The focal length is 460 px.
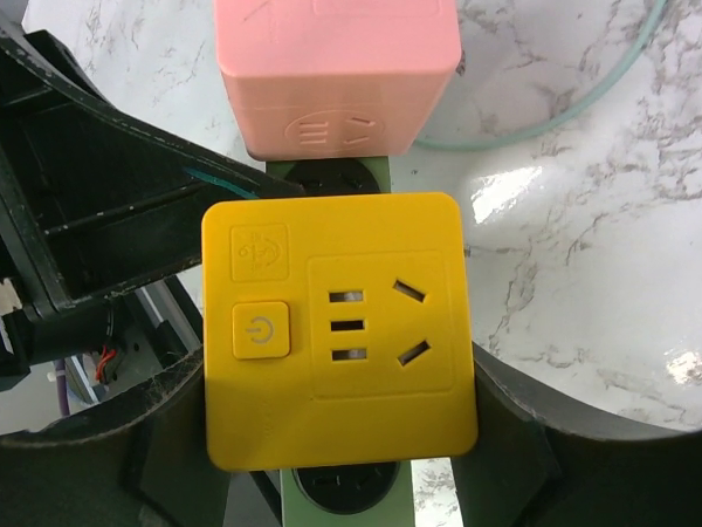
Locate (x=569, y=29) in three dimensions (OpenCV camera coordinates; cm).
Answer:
(8.6, -9.2, 18.0)

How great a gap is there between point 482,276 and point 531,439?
139 millimetres

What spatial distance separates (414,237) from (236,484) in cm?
26.3

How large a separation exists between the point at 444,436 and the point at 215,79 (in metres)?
0.260

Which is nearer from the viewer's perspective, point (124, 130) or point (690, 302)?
point (124, 130)

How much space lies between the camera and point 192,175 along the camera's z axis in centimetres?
15.0

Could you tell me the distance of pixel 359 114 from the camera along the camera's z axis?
128mm

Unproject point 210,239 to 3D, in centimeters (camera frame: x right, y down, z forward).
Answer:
(-3.1, -0.5, 10.0)

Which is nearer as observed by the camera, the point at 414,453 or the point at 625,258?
the point at 414,453

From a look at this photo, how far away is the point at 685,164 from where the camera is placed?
0.164 metres

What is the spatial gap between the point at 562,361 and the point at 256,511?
215mm

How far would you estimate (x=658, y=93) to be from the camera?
0.167 meters

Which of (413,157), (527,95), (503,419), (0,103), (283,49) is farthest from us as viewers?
(413,157)

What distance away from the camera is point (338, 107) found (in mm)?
123

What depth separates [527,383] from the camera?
0.094 m

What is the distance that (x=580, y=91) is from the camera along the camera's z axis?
0.589 ft

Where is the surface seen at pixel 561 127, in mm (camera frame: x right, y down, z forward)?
(84, -55, 184)

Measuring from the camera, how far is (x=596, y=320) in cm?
18.3

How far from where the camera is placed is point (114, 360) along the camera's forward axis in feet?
1.119

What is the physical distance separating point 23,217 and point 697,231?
220 mm

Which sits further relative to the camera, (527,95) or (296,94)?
(527,95)

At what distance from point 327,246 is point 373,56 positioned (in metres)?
0.048

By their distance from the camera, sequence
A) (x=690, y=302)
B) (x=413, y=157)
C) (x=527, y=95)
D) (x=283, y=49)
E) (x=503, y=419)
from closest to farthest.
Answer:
(x=503, y=419)
(x=283, y=49)
(x=690, y=302)
(x=527, y=95)
(x=413, y=157)
